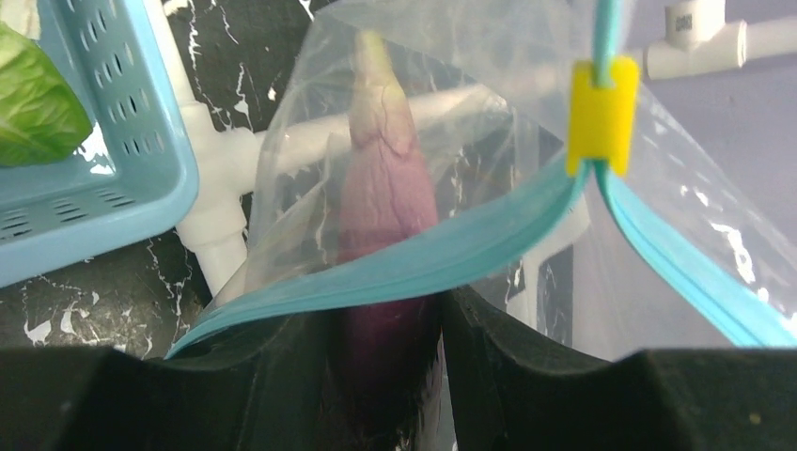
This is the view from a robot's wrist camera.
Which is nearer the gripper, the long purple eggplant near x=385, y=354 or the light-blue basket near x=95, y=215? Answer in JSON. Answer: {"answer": "long purple eggplant"}
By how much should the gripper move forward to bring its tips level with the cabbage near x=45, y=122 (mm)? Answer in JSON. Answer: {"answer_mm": 44}
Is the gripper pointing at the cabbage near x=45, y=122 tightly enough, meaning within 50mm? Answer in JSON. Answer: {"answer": false}
